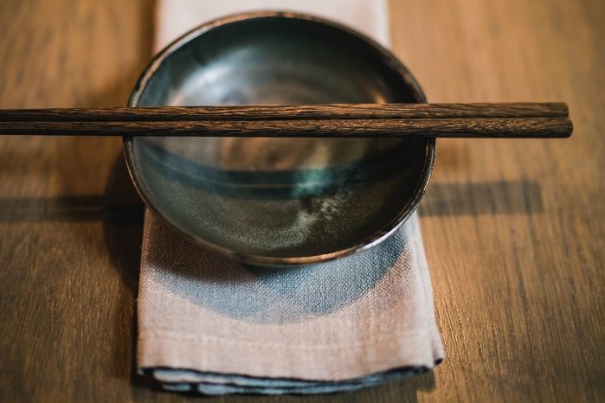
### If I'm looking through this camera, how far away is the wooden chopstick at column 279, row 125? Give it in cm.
roughly 24.9 centimetres

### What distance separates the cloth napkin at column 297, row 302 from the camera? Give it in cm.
roughly 24.7 centimetres

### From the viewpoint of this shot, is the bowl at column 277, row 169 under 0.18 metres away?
no

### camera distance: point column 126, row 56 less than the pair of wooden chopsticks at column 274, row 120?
no

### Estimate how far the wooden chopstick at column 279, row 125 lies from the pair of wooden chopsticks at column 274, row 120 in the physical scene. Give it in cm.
roughly 0.3 centimetres

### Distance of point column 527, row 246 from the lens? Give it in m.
roughly 0.275 metres

